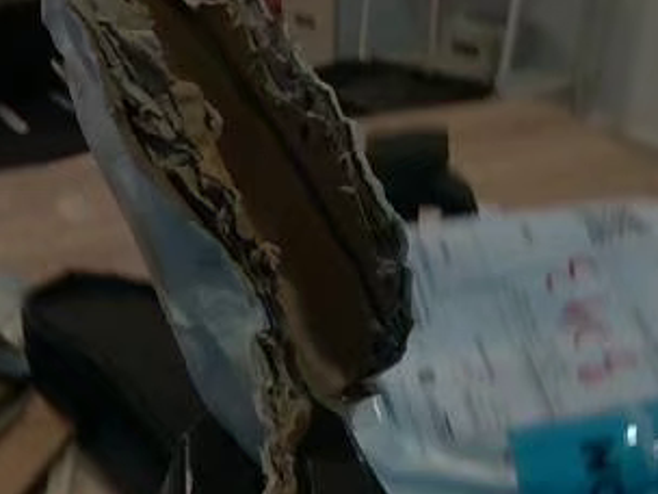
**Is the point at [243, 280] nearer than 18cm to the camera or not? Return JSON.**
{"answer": true}

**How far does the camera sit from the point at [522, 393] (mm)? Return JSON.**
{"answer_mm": 297}

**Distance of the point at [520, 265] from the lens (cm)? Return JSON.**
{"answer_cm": 33.7}

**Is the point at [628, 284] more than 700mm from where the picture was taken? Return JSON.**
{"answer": false}

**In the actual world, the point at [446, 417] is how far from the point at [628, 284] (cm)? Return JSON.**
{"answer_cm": 8.0}

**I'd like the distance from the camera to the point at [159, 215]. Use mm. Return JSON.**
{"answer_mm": 92}

